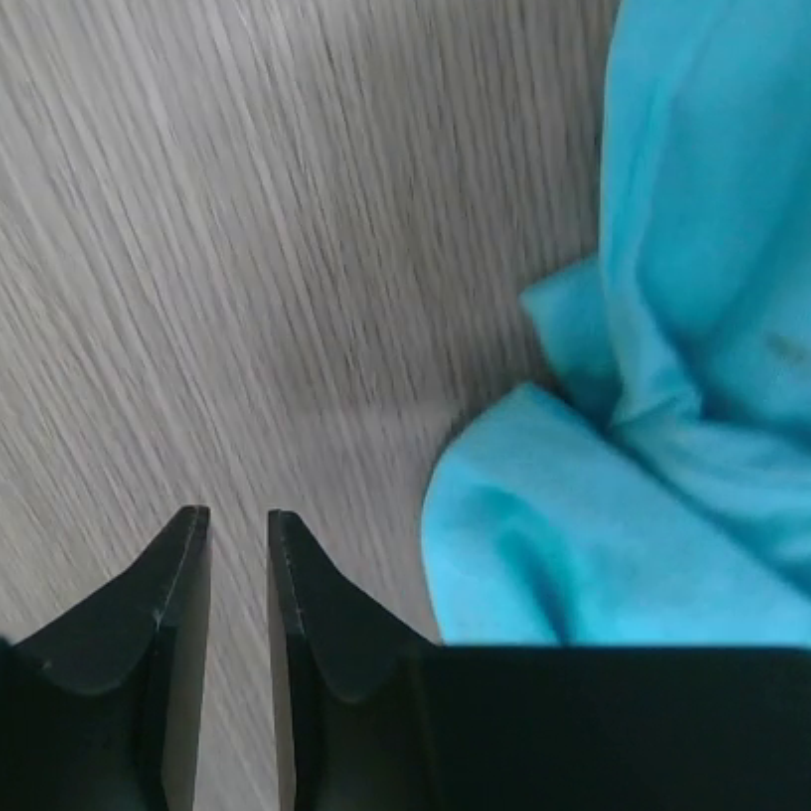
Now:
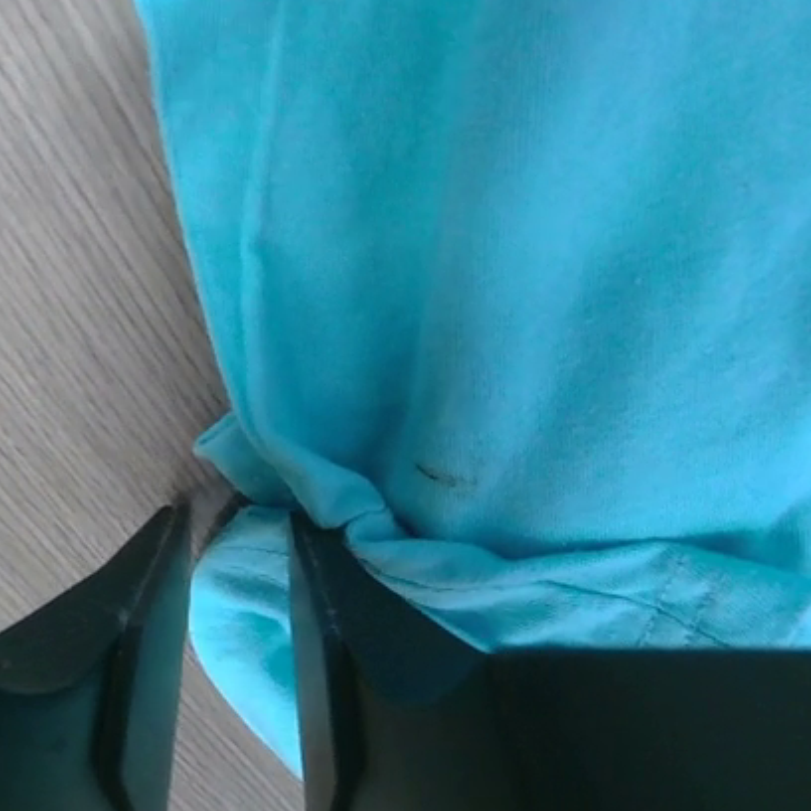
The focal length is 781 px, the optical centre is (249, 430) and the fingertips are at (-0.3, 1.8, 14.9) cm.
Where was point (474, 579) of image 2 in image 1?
[782, 474]
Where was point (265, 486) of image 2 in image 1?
[579, 351]
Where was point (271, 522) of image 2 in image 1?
[540, 404]
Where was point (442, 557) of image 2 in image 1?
[757, 447]
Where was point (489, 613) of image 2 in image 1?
[774, 518]
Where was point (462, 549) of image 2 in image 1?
[772, 442]
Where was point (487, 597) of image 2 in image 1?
[781, 499]
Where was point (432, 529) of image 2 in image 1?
[750, 416]
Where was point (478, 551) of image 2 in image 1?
[786, 446]
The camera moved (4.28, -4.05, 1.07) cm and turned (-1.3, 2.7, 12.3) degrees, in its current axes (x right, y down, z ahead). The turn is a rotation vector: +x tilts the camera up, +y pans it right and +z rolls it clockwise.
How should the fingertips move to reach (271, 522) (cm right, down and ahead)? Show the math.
Same point in image 1: (540, 404)
Lens distortion: small
Without the rotation = (540, 404) rotated by (1.3, -2.7, -12.3) degrees = (486, 330)
Disparity in x = 486 − 271 = 215 px
Pixels from centre = 486 − 249 = 237 px
Depth = (focal length × move right − pixels from centre × move ahead) / disparity = (781 × 4.28 − 237 × 1.07) / 215 = (3342.68 − 253.59) / 215 = 3089.09 / 215 = 14.4 cm
Right of the camera = (x − centre x) × depth / focal length = (271 − 249) × 14.4 / 781 = 0.4 cm
Down from the camera = (y − centre y) × depth / focal length = (522 − 430) × 14.4 / 781 = 1.7 cm
Offset = (right, down, depth) − fingertips = (0.4, 1.7, 14.4) − (-0.3, 1.8, 14.9) = (0.7, -0.1, -0.5) cm
If I closed now, would that point be between the fingertips? yes
